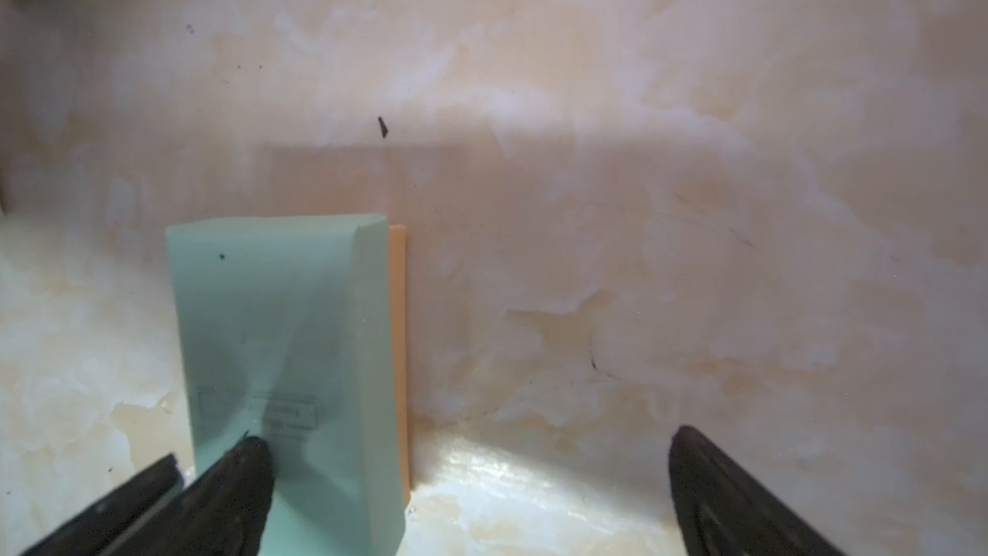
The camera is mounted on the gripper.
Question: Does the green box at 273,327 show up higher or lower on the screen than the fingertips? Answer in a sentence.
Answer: In the picture, the green box at 273,327 appears higher than the fingertips.

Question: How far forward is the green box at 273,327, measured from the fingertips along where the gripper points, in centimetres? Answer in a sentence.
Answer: Projected onto the approach axis, the distance from the fingertips to the green box at 273,327 comes to 0.8 cm.

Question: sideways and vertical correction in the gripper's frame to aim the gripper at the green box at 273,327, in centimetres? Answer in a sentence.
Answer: In the gripper's own frame, pointing the fingers straight at the green box at 273,327 calls for a shift of 4.4 cm left and 2.9 cm up.

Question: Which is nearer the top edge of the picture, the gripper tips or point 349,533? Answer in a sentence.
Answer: The gripper tips are nearer the top of the picture than point 349,533.

